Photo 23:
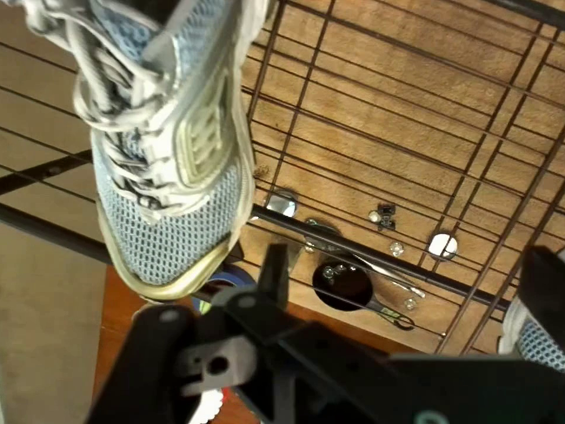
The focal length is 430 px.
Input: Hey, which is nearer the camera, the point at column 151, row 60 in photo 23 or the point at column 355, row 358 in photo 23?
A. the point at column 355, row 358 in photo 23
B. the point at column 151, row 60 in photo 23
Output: A
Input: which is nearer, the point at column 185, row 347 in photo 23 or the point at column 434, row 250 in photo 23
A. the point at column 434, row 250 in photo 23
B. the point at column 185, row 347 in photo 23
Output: B
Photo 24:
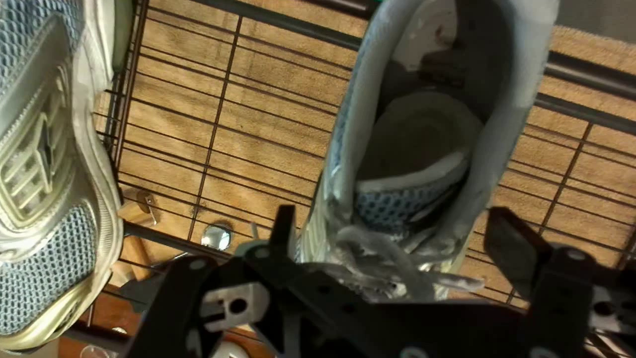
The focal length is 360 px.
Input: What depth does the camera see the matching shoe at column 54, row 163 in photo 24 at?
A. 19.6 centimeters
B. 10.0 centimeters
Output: A
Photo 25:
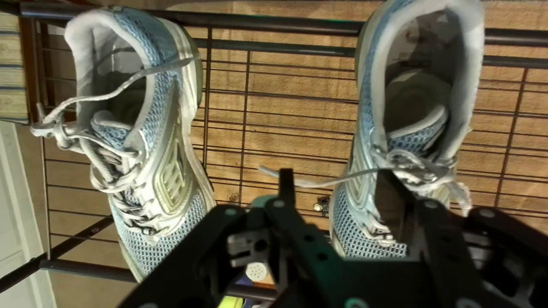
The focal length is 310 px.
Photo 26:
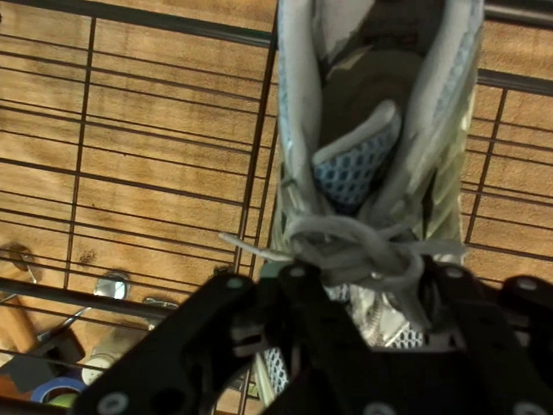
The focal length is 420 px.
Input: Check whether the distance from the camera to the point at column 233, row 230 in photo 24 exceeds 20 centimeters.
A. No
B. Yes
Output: B
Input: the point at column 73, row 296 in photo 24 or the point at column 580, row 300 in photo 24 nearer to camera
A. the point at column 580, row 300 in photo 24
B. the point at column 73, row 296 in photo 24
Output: A
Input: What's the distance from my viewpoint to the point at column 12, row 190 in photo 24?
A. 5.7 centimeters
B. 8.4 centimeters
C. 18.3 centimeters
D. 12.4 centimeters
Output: C
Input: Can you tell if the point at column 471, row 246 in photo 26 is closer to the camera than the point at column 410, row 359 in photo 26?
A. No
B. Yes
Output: A
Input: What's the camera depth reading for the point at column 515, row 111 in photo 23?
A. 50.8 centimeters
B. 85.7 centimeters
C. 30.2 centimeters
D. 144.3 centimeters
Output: A
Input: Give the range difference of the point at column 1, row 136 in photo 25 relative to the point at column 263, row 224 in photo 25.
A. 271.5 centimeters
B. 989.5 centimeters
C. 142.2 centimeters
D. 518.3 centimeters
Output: C
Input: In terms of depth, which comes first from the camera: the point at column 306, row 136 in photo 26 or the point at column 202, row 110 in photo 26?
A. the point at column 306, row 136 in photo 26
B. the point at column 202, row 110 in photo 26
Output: A
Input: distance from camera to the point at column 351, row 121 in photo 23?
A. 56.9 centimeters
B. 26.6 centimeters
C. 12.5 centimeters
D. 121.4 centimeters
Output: A
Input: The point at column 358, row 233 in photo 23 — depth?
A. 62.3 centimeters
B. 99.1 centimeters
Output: A
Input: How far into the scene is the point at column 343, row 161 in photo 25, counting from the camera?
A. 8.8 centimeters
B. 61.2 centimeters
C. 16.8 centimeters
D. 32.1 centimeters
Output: B
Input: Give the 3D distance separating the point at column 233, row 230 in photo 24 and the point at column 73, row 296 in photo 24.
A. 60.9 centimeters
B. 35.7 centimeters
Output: B
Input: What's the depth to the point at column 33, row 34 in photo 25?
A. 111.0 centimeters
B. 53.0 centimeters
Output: A
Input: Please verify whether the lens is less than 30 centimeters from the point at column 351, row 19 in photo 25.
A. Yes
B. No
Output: B
